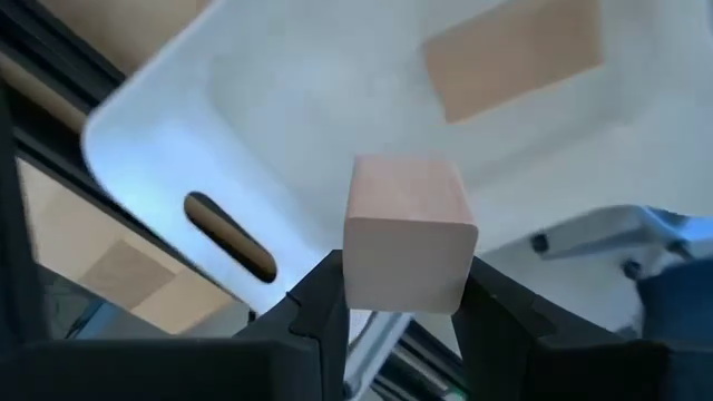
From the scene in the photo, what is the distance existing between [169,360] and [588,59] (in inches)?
8.26

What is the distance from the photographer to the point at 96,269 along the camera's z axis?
0.307m

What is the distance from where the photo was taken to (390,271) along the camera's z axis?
3.30 inches

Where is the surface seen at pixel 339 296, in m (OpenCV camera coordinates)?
(-0.004, 0.020, 0.078)

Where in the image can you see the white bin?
(146, 167)

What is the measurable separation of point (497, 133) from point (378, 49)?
3.23 inches

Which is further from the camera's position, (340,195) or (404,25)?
(340,195)

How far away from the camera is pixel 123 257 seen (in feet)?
0.978

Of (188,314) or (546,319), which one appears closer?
(546,319)

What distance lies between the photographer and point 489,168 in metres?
0.218

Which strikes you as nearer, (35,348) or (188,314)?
(35,348)

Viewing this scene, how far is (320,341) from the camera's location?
6.2cm

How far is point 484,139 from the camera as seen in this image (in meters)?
0.207

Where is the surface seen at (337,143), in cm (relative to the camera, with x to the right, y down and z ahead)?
(-1.3, -3.6, 21.4)

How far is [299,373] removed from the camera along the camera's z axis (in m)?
0.051

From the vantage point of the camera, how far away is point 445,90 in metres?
0.190

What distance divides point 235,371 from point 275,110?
184 mm

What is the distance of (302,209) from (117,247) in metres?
0.167
